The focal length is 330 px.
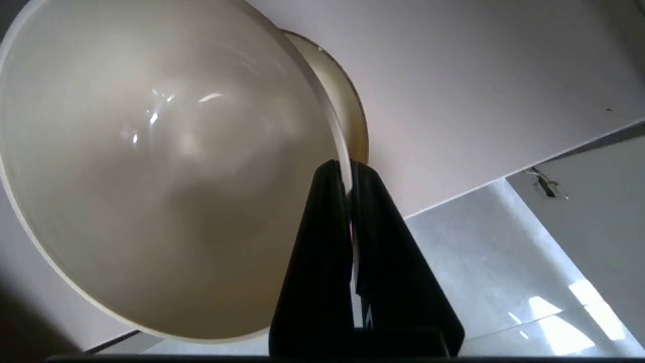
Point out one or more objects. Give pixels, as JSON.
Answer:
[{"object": "cream bowl", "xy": [171, 161]}]

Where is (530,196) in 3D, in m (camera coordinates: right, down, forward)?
(0.268, 0.020, 0.420)

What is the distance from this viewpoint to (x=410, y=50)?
0.192 m

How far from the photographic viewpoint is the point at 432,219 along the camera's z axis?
591 millimetres

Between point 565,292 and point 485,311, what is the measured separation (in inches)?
4.99

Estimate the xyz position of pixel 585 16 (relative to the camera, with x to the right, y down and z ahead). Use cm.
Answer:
(13.7, -8.5, 17.0)

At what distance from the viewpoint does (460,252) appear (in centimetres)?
57.6

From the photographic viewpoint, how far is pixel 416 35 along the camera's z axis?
0.190 meters

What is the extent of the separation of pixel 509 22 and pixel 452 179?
0.090 m

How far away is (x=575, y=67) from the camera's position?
172mm

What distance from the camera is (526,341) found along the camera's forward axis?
0.542 m

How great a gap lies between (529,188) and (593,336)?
31.5cm

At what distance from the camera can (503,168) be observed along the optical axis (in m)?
0.182

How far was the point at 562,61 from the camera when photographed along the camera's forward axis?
6.81 inches

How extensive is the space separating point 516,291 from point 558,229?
198 mm

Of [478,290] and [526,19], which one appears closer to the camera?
[526,19]

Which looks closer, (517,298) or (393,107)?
(393,107)
